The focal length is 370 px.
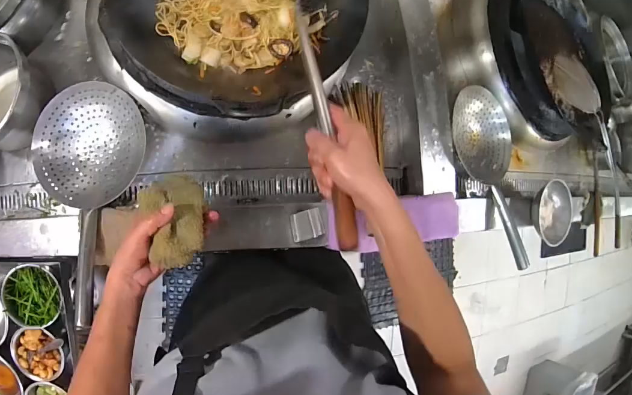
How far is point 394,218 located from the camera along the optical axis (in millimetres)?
421

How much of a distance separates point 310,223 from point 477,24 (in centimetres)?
66.2

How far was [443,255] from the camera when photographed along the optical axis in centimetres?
158.6

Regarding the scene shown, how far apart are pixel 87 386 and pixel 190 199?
11.63 inches

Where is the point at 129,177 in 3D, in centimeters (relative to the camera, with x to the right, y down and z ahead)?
(-31.8, -3.8, 57.7)

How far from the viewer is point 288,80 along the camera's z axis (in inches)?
22.71

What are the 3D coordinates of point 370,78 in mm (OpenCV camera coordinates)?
(131, -262, 789)

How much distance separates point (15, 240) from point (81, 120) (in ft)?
0.89

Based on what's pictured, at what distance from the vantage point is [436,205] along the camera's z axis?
762 mm

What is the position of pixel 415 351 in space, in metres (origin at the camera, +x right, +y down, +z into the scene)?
(0.132, 0.184, 0.418)

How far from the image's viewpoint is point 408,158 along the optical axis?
802 mm

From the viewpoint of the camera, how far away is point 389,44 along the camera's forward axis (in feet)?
2.66

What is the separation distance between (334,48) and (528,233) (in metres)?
1.67

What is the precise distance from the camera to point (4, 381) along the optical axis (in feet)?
1.53

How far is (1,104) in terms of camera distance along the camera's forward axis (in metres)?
0.55

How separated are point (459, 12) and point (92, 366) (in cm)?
107.4

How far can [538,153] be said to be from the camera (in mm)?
954
